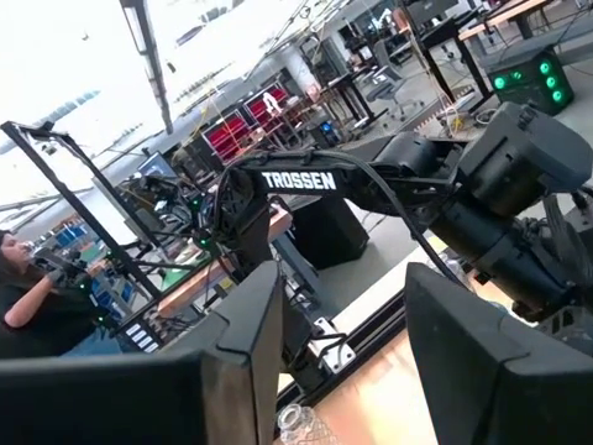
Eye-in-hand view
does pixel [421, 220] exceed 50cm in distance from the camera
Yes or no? No
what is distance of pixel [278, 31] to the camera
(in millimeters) Roughly 4880mm
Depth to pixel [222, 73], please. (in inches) Roughly 192in
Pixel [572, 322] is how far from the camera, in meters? Roughly 0.27m
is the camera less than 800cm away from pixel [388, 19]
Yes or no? Yes
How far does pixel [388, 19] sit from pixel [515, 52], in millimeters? Roughly 1904mm
